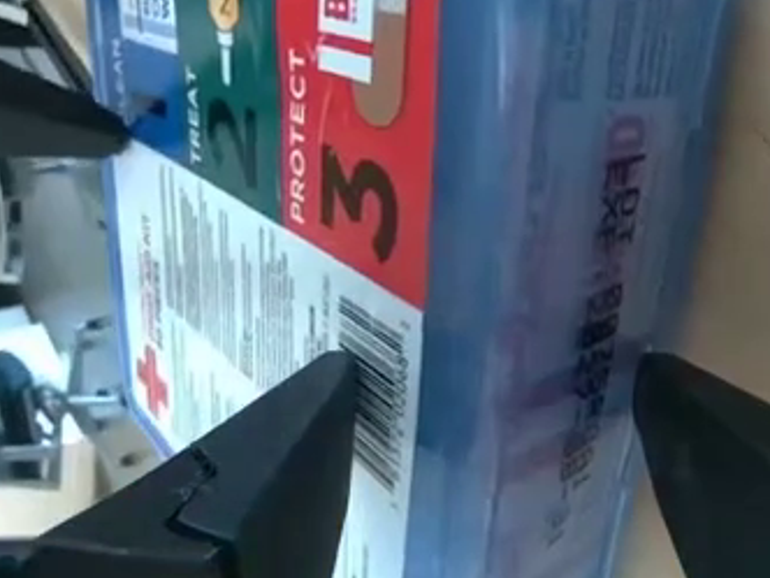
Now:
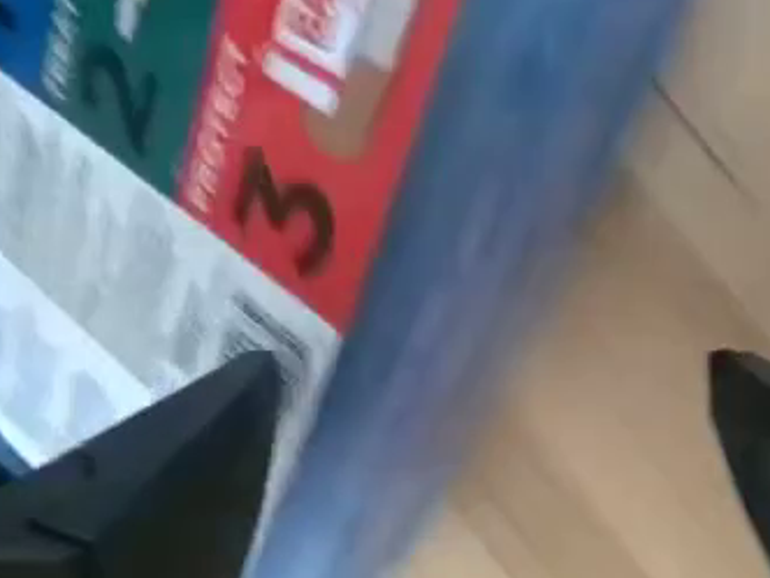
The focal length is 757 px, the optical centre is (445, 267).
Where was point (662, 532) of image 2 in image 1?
out of view
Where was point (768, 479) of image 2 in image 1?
on the gripper
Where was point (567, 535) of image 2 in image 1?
out of view
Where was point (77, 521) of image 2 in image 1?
on the gripper
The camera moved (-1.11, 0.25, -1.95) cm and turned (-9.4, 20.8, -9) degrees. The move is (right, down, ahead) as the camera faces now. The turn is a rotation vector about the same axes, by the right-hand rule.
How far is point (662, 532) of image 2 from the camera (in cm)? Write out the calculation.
Same point in image 1: out of view, so can't triangulate
Estimated depth ≈ 13.7 cm
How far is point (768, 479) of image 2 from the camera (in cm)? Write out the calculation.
Same point in image 1: it moves with the camera, so can't triangulate
Estimated depth ≈ 9.2 cm
